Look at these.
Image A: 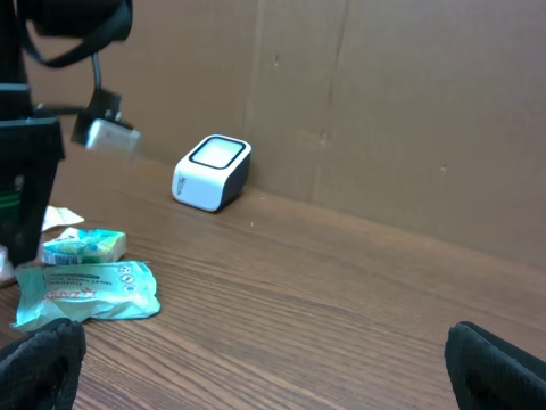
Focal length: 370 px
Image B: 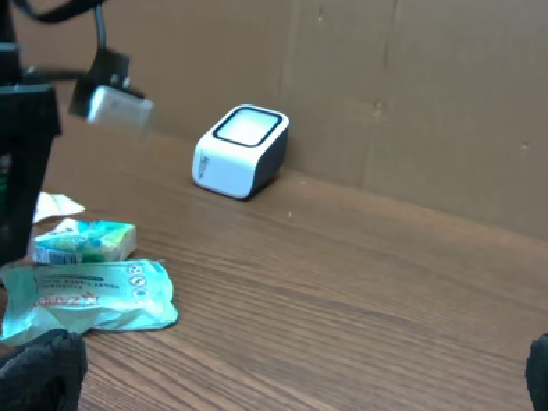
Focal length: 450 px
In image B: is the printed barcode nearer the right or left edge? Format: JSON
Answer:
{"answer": "left"}
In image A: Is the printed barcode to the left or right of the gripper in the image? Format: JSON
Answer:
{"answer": "left"}
